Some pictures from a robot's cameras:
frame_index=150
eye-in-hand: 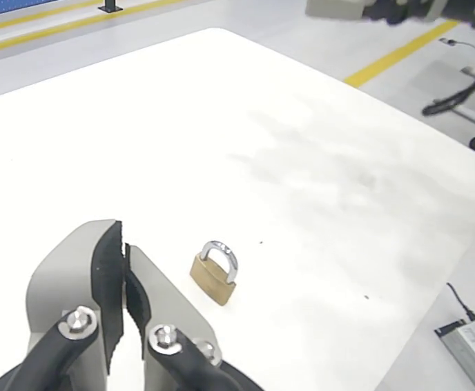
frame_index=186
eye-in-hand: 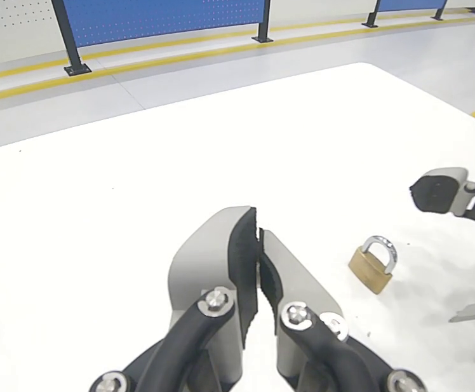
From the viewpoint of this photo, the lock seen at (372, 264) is 29.1 cm away.
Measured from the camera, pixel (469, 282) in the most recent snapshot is 30.8 cm away.
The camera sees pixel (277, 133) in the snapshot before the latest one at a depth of 53.6 cm.
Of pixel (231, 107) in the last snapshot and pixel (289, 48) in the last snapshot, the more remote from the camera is pixel (289, 48) in the last snapshot.
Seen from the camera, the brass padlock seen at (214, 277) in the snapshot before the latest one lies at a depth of 29.1 cm.
